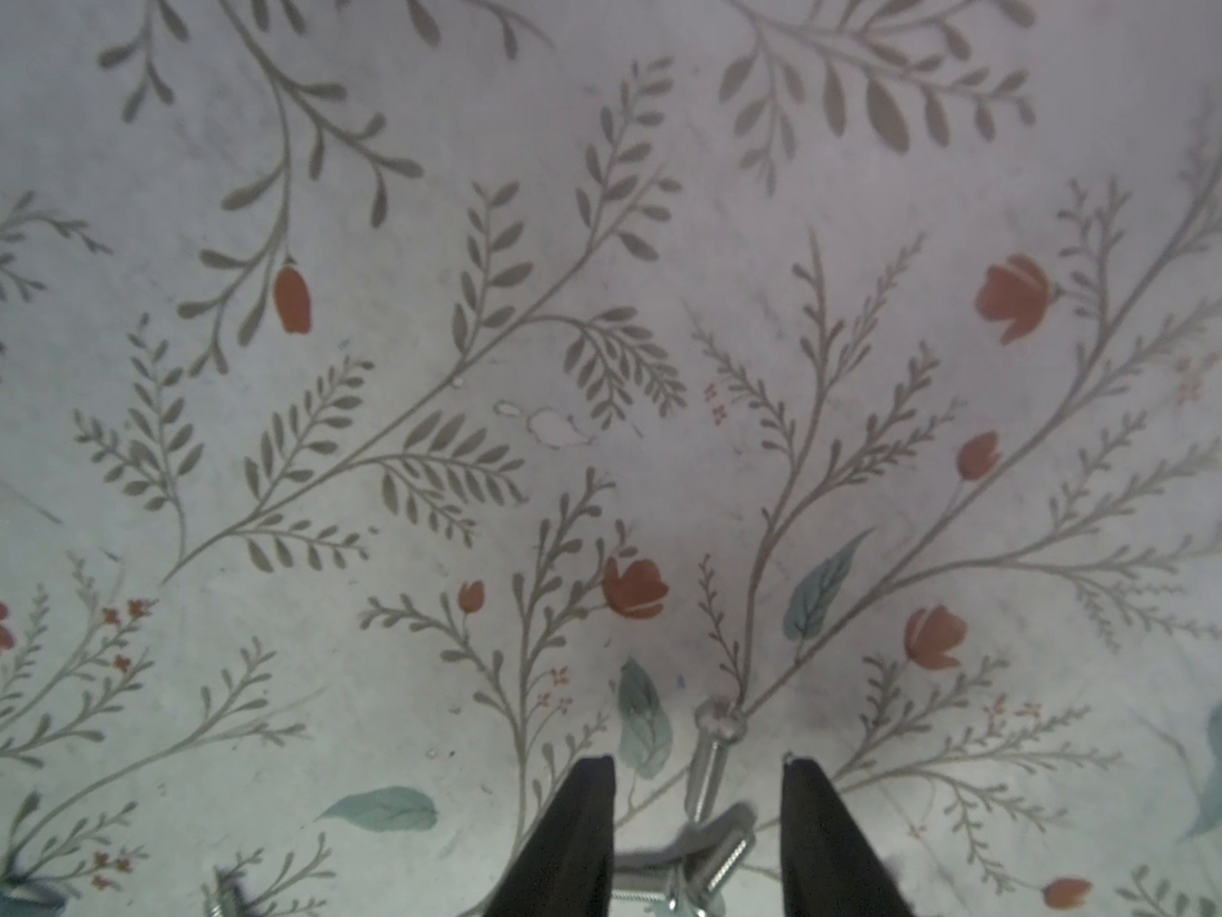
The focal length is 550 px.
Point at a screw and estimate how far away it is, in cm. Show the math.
Pixel: (720, 726)
Endpoints: (708, 817), (723, 700)
Span in the image = sqrt((723 - 708)^2 + (817 - 700)^2) = 118 px
Actual span: about 2.4 cm
Distance = focal length * actual span / span in the image = 550 * 2.4 / 118 = 11.2 cm
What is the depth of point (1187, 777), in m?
0.103
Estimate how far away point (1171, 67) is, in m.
0.084
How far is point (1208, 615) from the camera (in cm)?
9.7
